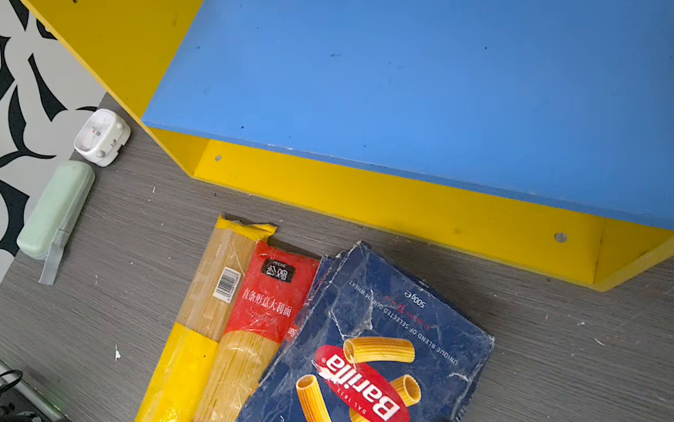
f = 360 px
Q1. What's the camera's distance to the surface at <214, 324>?
a: 796 millimeters
b: 211 millimeters
c: 410 millimeters
d: 108 millimeters
A1. c

Q2. Give me the range from the camera to the surface at <541, 64>.
a: 129 millimeters
b: 336 millimeters
c: 209 millimeters
d: 80 millimeters
A2. b

Q3. What distance is the surface at <109, 329> from the camera at?
a: 454 millimeters
b: 654 millimeters
A3. a

Q4. At what distance from the camera does the surface at <635, 347> appear?
a: 1949 millimeters
b: 648 millimeters
c: 374 millimeters
d: 1124 millimeters
A4. c

Q5. What's the camera's distance to the surface at <303, 147>?
a: 711 millimeters
b: 347 millimeters
c: 169 millimeters
d: 1459 millimeters
A5. b

Q6. Quick one: depth of the surface at <292, 44>?
a: 872 millimeters
b: 403 millimeters
A6. b

